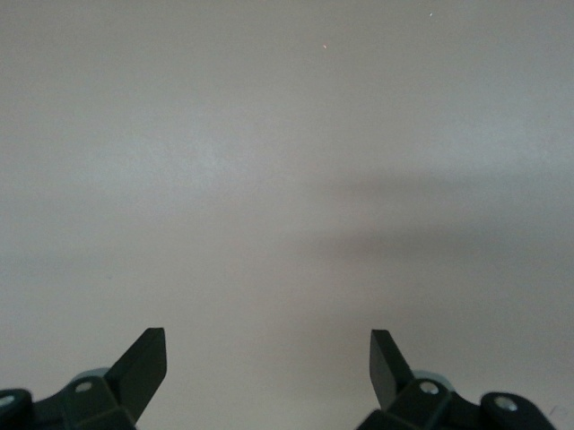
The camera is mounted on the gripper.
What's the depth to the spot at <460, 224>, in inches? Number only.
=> 20.4
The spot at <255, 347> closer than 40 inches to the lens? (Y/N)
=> Y
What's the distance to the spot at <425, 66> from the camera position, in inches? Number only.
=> 19.2
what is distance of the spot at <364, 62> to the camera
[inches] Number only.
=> 19.4
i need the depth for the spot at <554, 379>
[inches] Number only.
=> 21.7
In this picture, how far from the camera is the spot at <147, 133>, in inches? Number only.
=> 20.5
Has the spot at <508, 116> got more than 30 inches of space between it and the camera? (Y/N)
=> N
